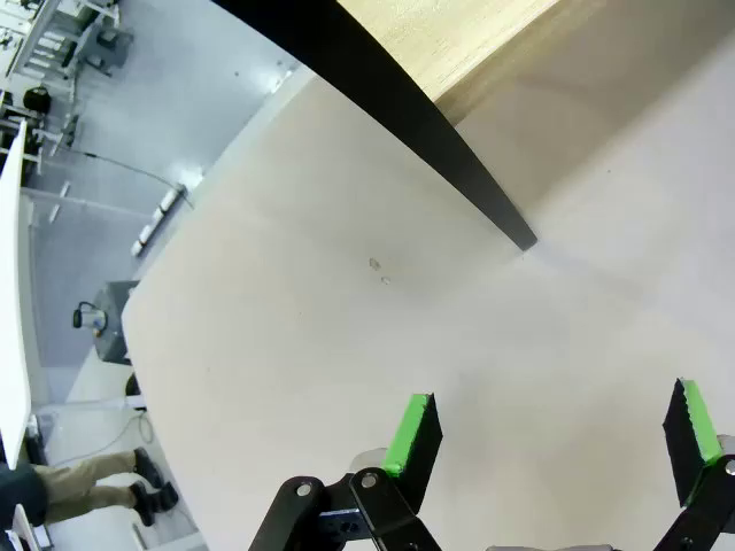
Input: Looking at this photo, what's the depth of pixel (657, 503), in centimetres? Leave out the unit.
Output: 18.6
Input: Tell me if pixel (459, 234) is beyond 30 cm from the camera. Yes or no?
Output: no
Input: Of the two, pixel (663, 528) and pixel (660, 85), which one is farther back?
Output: pixel (660, 85)
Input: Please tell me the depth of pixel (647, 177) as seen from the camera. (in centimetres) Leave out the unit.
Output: 21.0
